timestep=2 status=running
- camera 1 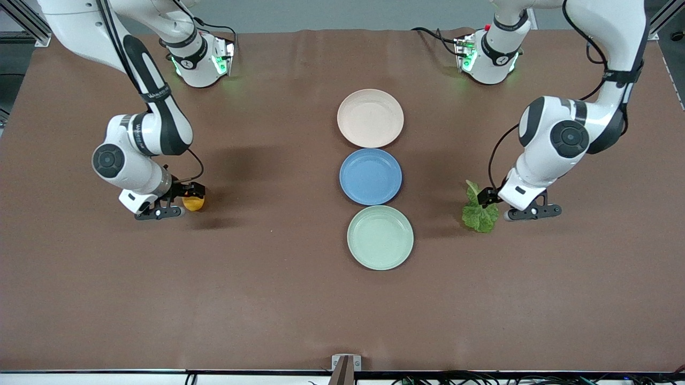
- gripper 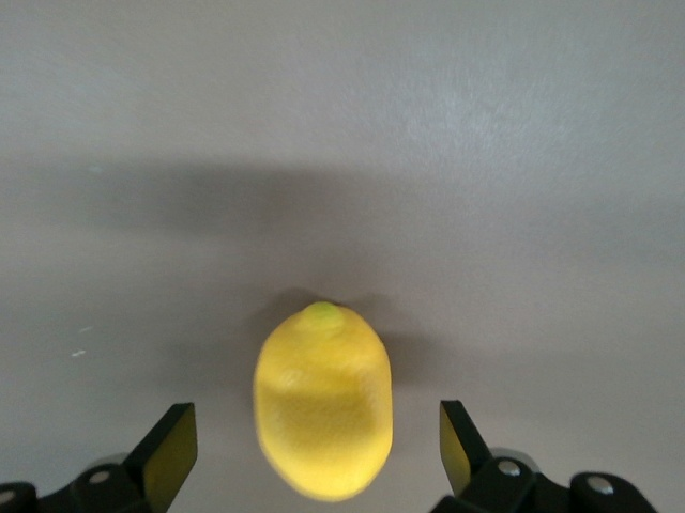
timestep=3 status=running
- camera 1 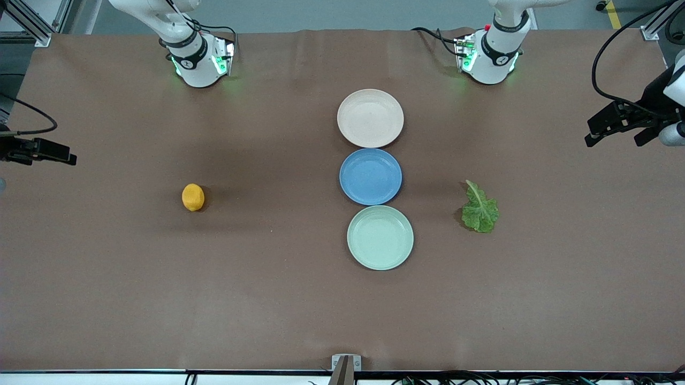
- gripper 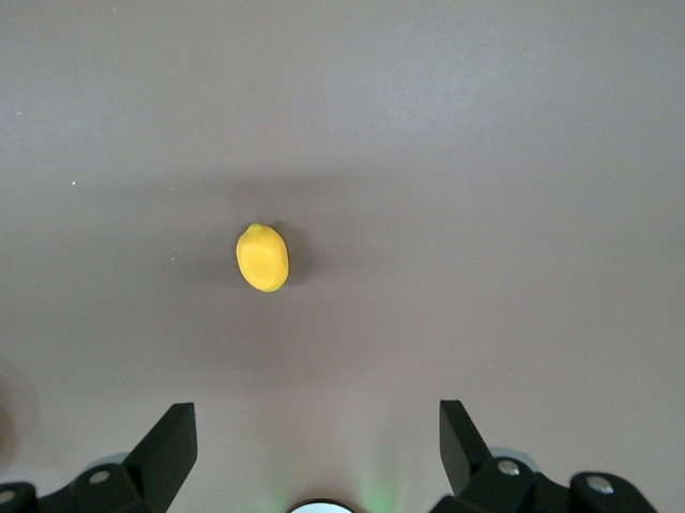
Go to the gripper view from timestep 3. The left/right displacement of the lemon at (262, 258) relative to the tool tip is 0.09 m left.
